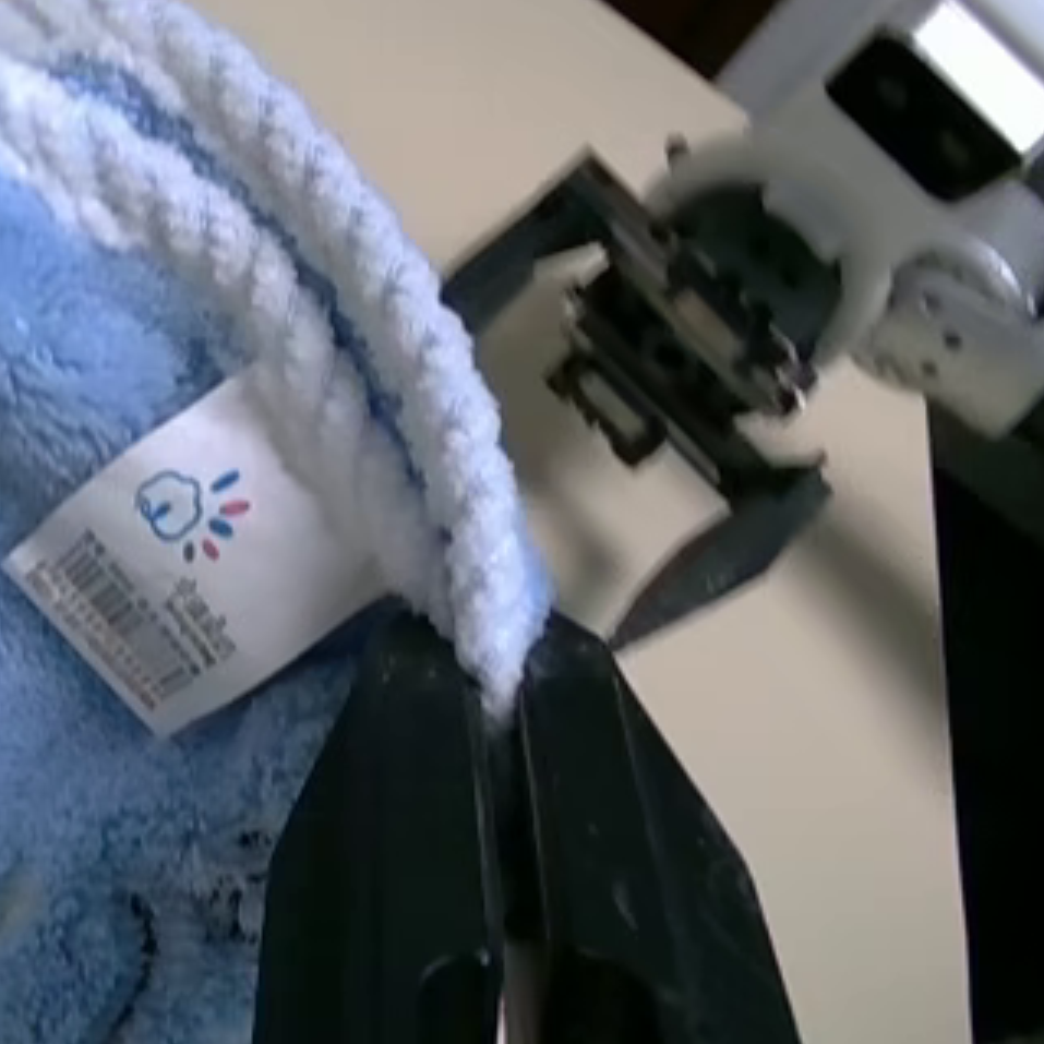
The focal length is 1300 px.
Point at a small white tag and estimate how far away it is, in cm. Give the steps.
Location: (194, 567)
Edges: (115, 459), (274, 671)
Span in pixels = √((274 - 115)² + (671 - 459)²) = 265 px
Actual span ≈ 2.6 cm
Distance = focal length · actual span / span in pixels = 1300 · 2.6 / 265 = 12.8 cm
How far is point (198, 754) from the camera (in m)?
0.132
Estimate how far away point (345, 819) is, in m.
0.086
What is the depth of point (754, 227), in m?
0.313
